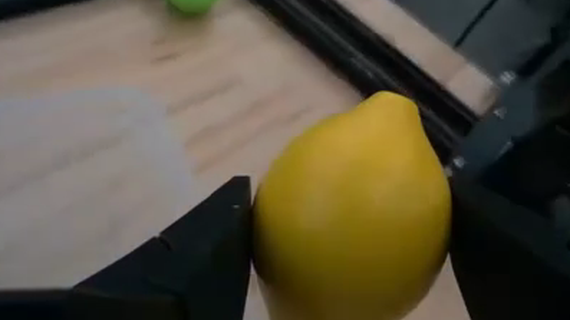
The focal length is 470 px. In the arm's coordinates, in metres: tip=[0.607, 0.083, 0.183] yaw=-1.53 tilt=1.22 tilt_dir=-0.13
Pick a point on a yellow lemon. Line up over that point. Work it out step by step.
Yellow lemon: pixel (349, 226)
Going straight down, the gripper lands at: (349, 204)
Gap right in the picture ≈ -0.009 m
Gap up in the picture ≈ -0.019 m
Picture right, in the arm's axes = (cos(yaw), sin(yaw)) = (cos(-1.53), sin(-1.53)) = (0.041, -0.999)
Picture up, in the arm's axes = (-sin(yaw), cos(yaw)) = (0.999, 0.041)
Move = gap right × picture right + gap up × picture up = -0.009 × (0.041, -0.999) + (-0.019) × (0.999, 0.041) = (-0.019, 0.008) m
New position = tip + move = (0.607, 0.083) + (-0.019, 0.008) = (0.588, 0.091) m
Length of the move = √((-0.019)² + 0.008²) = 0.021 m
Lined up before the move (within 0.02 m)? 0.021 ≥ 0.02, so no
